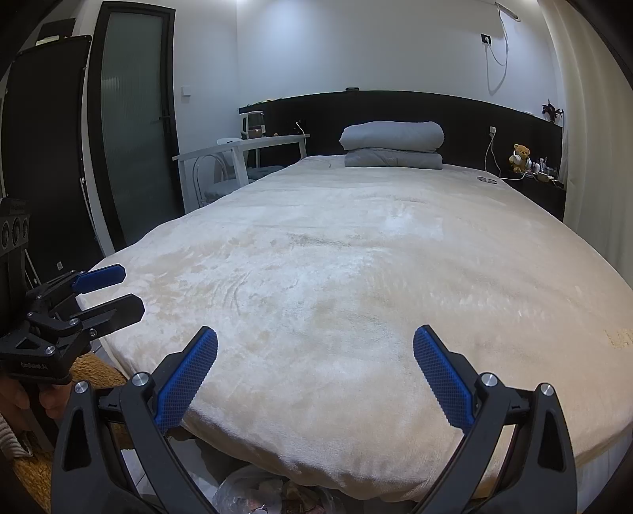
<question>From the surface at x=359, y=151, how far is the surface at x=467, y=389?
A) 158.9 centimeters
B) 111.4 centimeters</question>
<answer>A</answer>
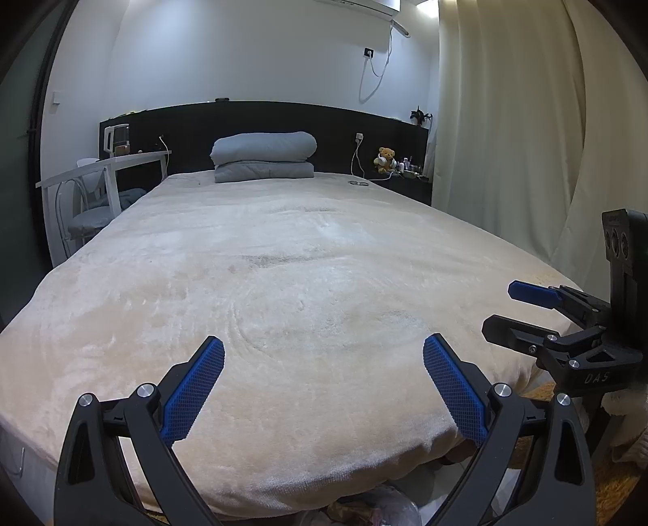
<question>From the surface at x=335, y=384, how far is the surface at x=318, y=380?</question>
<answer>1.8 centimeters.</answer>
